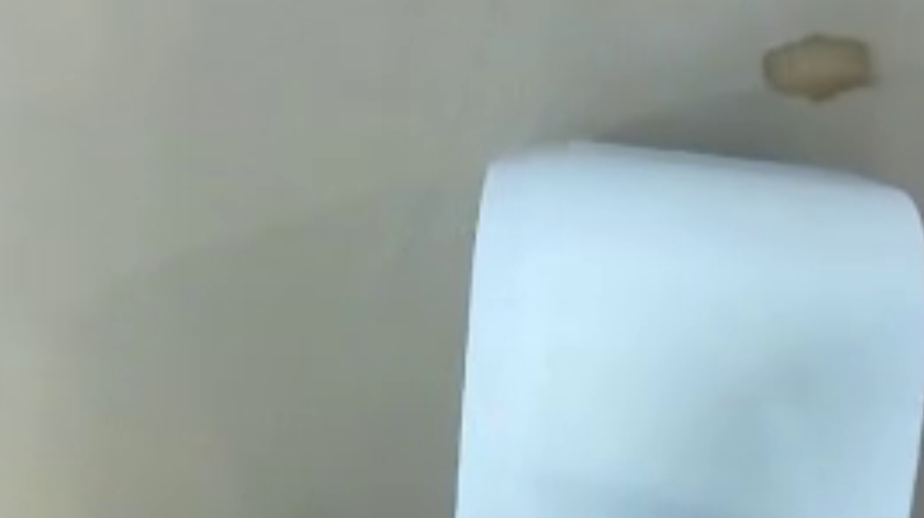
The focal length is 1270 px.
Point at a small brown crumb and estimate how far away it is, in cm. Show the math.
Position in the image: (810, 68)
Edges: (764, 68), (869, 68)
Apparent size = 869 - 764 = 105 px
Physical size ≈ 1.6 cm
Depth = focal length · physical size / apparent size = 1270 · 1.6 / 105 = 19.4 cm
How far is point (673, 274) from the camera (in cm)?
12.2
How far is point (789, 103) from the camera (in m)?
0.185
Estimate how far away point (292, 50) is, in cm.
19.3
